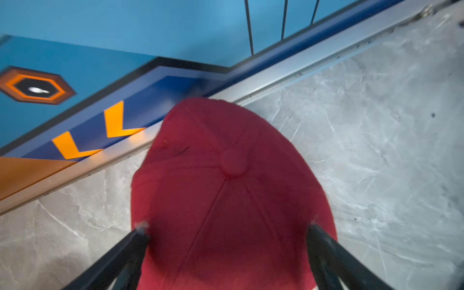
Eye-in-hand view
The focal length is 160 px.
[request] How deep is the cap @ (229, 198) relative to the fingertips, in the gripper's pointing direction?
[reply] 7 millimetres
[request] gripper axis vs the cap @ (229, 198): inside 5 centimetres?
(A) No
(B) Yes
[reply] (B)
